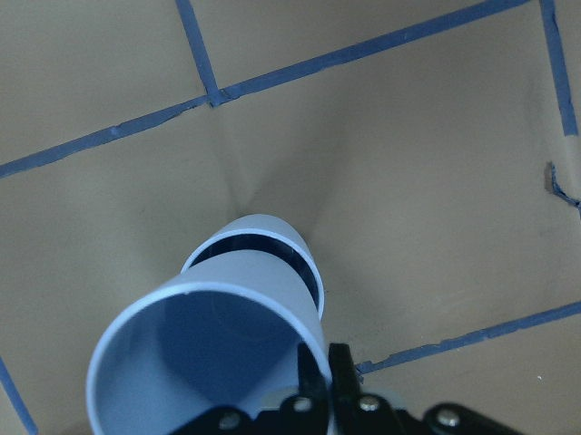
Input: Can you tell how far point 43,326 is from the camera? Report lengths in cm. Reply in plain English.
Output: Along the camera's viewing axis, point 43,326 is 33.8 centimeters out.
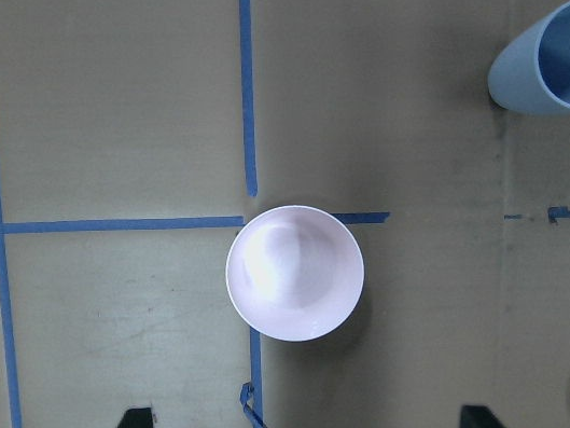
Input: Can you tell how far point 364,65 is from the camera? Report lengths in cm. Reply in plain English.
Output: Along the camera's viewing axis, point 364,65 is 45.7 centimeters out.
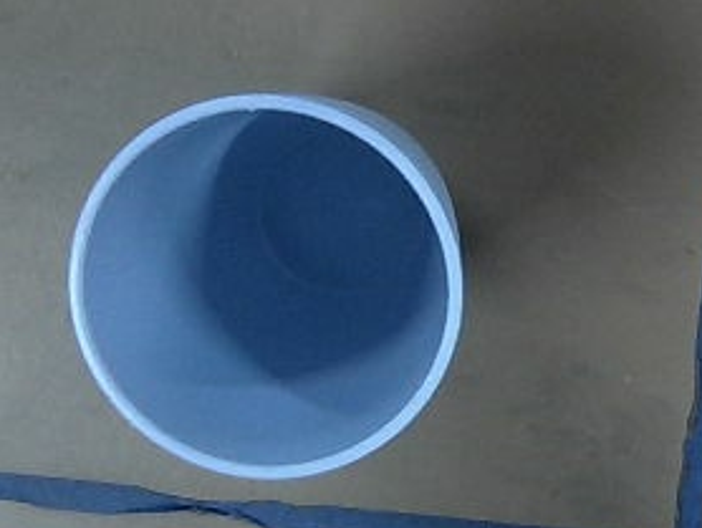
Input: Can you tell how far point 97,314 is from the camera? Report lengths in cm. Reply in plain English.
Output: Along the camera's viewing axis, point 97,314 is 25.2 centimeters out.
